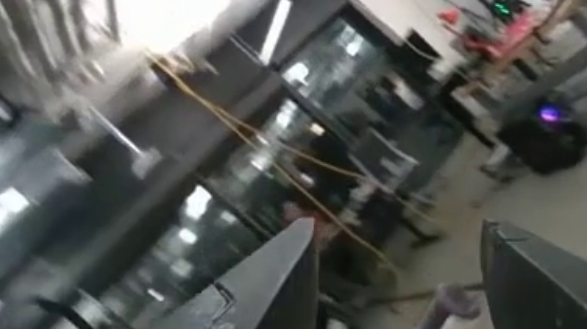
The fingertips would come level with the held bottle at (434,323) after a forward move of 6.6cm.
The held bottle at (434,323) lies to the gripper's right.
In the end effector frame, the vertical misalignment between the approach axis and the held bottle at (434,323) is 7.4cm down.
